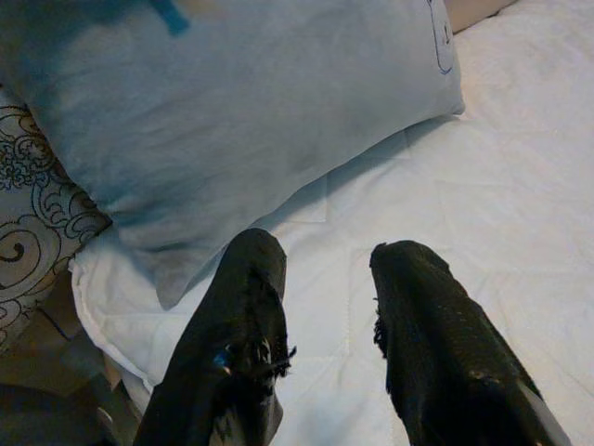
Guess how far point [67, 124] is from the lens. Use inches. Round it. 10
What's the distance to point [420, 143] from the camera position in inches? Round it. 16
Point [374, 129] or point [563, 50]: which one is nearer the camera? point [374, 129]
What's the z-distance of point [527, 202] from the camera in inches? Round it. 14
